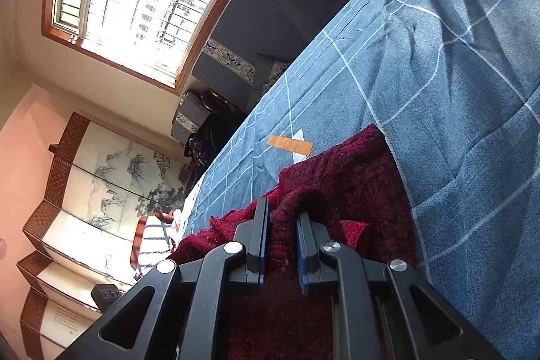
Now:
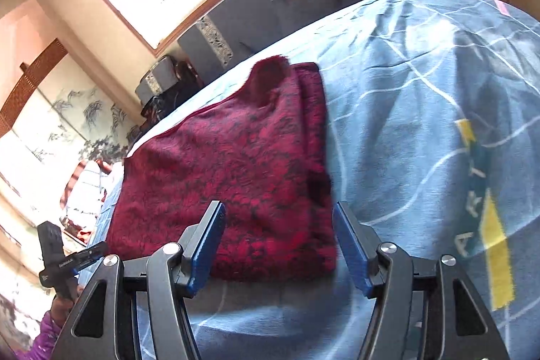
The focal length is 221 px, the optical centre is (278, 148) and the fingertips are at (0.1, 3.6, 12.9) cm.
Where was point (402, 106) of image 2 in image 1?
[535, 226]
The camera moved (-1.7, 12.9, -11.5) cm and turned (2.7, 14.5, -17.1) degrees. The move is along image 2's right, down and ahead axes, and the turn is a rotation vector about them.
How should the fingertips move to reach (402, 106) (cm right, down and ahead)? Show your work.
Match in image 1: (535, 226)
Lens distortion: too large to triangulate
Depth ≈ 19.0 cm
Right of the camera ≈ 12.2 cm
Down from the camera ≈ -4.1 cm
Offset = (right, down, depth) − fingertips = (12.2, -4.1, 19.0) − (0.1, 3.6, 12.9) = (12.1, -7.7, 6.1) cm
Between the fingers? no
